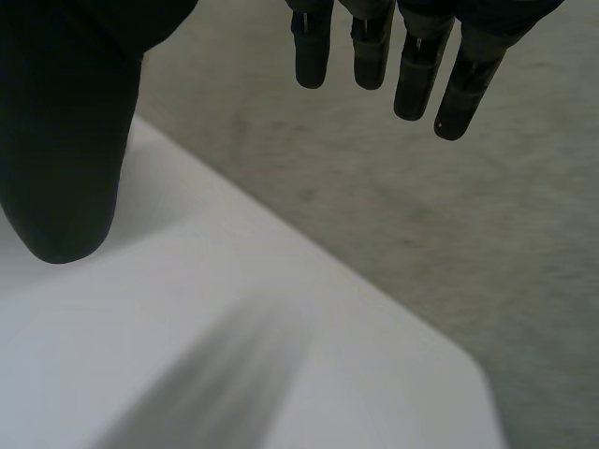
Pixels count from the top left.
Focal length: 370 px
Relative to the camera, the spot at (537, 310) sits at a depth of 62.7 centimetres.
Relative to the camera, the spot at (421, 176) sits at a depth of 62.9 centimetres.
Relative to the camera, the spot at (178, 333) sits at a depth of 35.4 centimetres.
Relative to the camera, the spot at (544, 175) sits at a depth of 57.5 centimetres.
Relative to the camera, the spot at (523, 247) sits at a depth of 60.9 centimetres.
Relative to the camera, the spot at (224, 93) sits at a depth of 69.6 centimetres.
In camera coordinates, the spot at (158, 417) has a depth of 28.1 centimetres.
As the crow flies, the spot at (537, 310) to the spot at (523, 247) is 11.6 centimetres.
